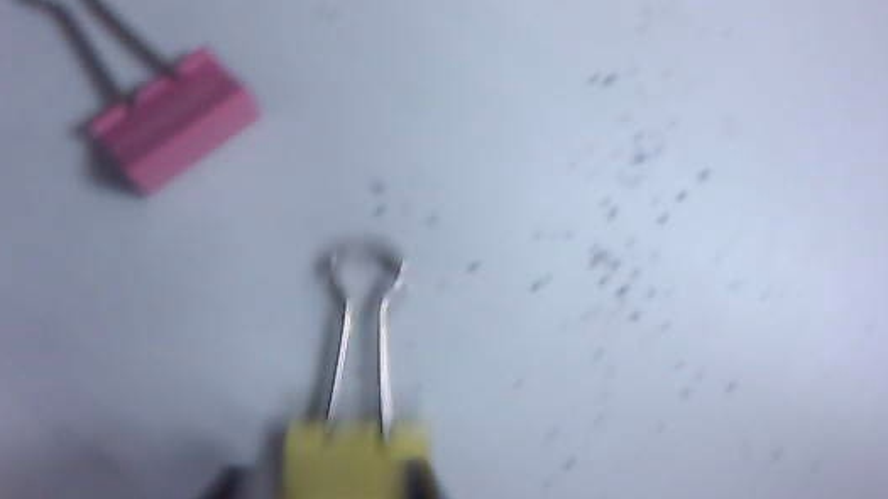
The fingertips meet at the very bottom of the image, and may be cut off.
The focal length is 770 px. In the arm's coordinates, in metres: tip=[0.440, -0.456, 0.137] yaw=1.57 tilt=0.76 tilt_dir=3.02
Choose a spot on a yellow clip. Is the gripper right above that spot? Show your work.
Yellow clip: pixel (354, 466)
Where the gripper would land: (323, 453)
Gap right in the image ≈ 0.005 m
Gap up in the image ≈ -0.002 m
Image right, in the arm's axes = (cos(yaw), sin(yaw)) = (cos(1.57), sin(1.57)) = (0.001, 1.000)
Image up, in the arm's axes = (-sin(yaw), cos(yaw)) = (-1.000, 0.001)
Move = gap right * image right + gap up * image up = 0.005 * (0.001, 1.000) + (-0.002) * (-1.000, 0.001) = (0.002, 0.005) m
Goal = tip + move = (0.440, -0.456) + (0.002, 0.005) = (0.442, -0.451) m
Distance to move = sqrt(0.002^2 + 0.005^2) = 0.005 m
Lined up (within 0.02 m)? 0.005 < 0.02, so yes
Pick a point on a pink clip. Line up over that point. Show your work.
Pink clip: pixel (166, 119)
Where the gripper would land: (323, 453)
Gap right in the image ≈ -0.031 m
Gap up in the image ≈ 0.055 m
Image right, in the arm's axes = (cos(yaw), sin(yaw)) = (cos(1.57), sin(1.57)) = (0.001, 1.000)
Image up, in the arm's axes = (-sin(yaw), cos(yaw)) = (-1.000, 0.001)
Move = gap right * image right + gap up * image up = -0.031 * (0.001, 1.000) + 0.055 * (-1.000, 0.001) = (-0.055, -0.031) m
Goal = tip + move = (0.440, -0.456) + (-0.055, -0.031) = (0.385, -0.487) m
Distance to move = sqrt((-0.055)^2 + (-0.031)^2) = 0.063 m
Lined up before moving (within 0.02 m)? 0.063 >= 0.02, so no
